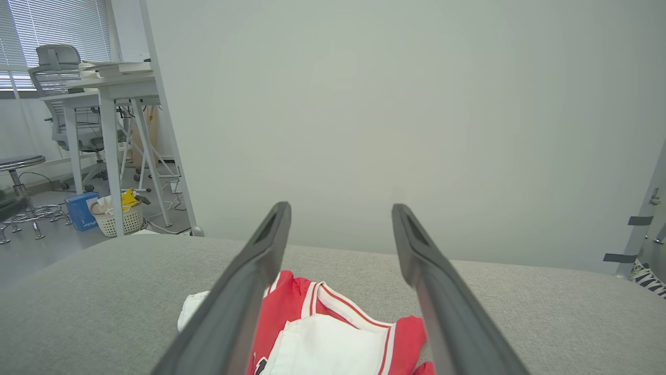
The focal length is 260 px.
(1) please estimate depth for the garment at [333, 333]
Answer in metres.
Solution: 0.271 m
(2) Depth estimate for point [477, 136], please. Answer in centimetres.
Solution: 53.6 cm
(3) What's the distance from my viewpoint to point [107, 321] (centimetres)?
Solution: 32.2 cm
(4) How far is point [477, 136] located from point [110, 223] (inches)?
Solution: 68.8 in
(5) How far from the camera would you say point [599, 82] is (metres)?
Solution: 0.444 m
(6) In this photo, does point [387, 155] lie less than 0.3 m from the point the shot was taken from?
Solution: No
